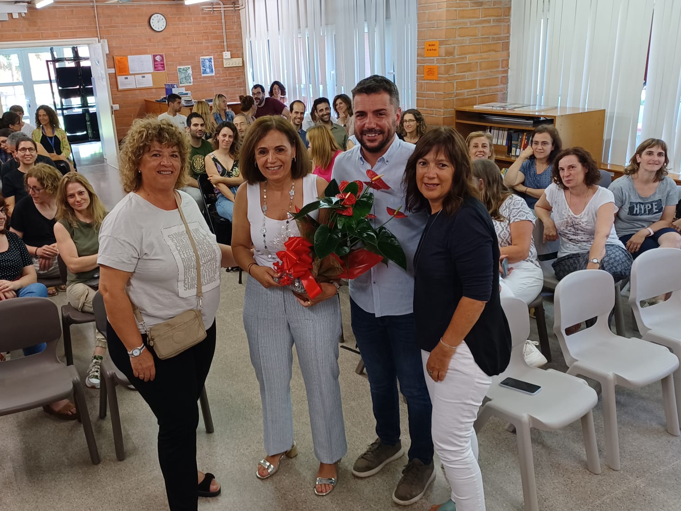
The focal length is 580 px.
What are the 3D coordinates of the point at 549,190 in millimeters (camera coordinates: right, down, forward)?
(1391, -437, 3974)

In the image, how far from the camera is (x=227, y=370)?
3.70 m

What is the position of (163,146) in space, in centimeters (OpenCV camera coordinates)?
(-62, -38, 198)

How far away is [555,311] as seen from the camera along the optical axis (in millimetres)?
2765

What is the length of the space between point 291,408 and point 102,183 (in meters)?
8.10

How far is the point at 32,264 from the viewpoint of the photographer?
3.43 m

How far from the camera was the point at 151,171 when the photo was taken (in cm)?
197

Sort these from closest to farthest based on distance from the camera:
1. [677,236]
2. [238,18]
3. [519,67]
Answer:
[677,236]
[519,67]
[238,18]

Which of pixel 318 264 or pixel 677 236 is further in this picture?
pixel 677 236

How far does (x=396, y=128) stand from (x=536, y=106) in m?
4.41

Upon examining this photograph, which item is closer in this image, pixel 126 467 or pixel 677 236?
pixel 126 467

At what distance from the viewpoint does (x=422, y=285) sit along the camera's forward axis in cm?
197

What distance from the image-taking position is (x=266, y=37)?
11.2 m

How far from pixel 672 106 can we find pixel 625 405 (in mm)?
3363

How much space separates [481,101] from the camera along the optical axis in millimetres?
6521

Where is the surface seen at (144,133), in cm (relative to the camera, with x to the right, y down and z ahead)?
(-67, -42, 194)

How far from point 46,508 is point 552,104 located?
5.83 metres

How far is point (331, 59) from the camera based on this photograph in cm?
935

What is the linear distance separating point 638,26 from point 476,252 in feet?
15.6

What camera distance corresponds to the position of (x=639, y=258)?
3.14 m

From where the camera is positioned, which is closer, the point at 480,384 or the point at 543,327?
the point at 480,384

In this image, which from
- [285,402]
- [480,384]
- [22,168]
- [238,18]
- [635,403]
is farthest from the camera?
[238,18]

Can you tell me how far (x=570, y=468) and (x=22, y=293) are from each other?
10.1ft
